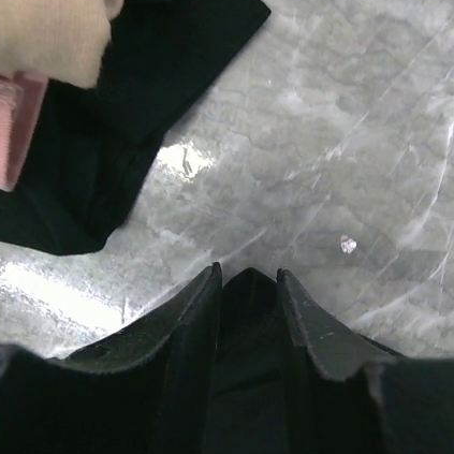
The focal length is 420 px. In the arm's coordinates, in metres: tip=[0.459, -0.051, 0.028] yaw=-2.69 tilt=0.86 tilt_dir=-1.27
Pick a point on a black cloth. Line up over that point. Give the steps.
Black cloth: at (98, 138)
Spot straight below the gripper: (244, 272)
Gap right in the picture ~ -0.049 m
Gap up in the picture ~ 0.046 m
Picture right, in the arm's axes = (cos(yaw), sin(yaw)) = (cos(-2.69), sin(-2.69)) = (-0.900, -0.436)
Picture up, in the arm's axes = (-sin(yaw), cos(yaw)) = (0.436, -0.900)
Move = gap right * picture right + gap up * picture up = -0.049 * (-0.900, -0.436) + 0.046 * (0.436, -0.900) = (0.064, -0.020) m
Goal = tip + move = (0.459, -0.051) + (0.064, -0.020) = (0.523, -0.071) m
Length of the move = sqrt(0.064**2 + (-0.020)**2) = 0.067 m
Already lined up (within 0.02 m)? 0.067 >= 0.02, so no
